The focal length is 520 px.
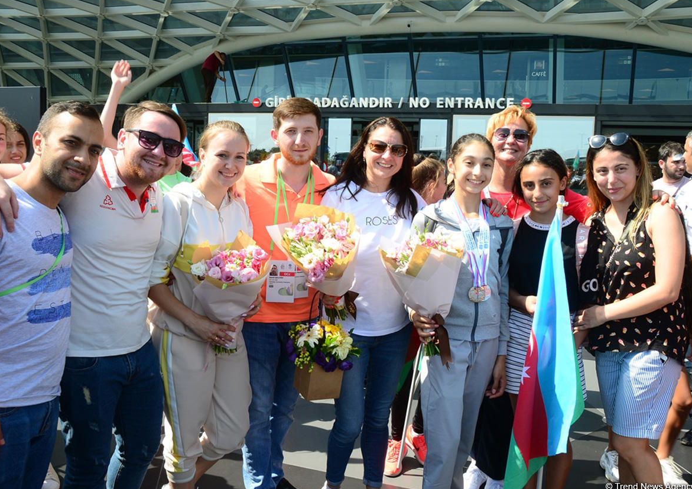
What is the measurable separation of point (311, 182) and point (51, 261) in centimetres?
173

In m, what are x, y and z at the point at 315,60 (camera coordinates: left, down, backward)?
(1.04, -6.23, -17.66)

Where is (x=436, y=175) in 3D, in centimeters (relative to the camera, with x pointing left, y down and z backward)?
(-90, -69, -521)

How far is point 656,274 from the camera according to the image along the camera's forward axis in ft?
9.62

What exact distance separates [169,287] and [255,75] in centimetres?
1660

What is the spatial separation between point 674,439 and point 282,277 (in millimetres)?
3265

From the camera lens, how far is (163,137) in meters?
2.74

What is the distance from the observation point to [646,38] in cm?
1508

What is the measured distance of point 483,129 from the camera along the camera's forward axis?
1470 centimetres

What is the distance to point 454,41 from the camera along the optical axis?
1645 cm

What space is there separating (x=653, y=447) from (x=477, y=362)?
2522 millimetres

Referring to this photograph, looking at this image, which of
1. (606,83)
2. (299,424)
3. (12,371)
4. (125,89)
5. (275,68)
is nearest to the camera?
(12,371)

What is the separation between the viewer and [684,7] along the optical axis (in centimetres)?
1408

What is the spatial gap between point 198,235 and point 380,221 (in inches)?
45.0

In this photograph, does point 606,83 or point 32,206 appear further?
point 606,83

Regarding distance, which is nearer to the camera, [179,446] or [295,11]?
[179,446]

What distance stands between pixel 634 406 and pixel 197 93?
20.2 metres

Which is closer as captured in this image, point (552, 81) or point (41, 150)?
point (41, 150)

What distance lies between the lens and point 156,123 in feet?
9.04

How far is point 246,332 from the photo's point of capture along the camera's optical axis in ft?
10.9

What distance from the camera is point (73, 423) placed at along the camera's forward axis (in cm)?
257

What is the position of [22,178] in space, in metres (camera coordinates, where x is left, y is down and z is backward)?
(1.41, -0.29, -2.26)

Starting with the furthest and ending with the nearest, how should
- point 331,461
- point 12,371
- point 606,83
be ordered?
point 606,83 → point 331,461 → point 12,371
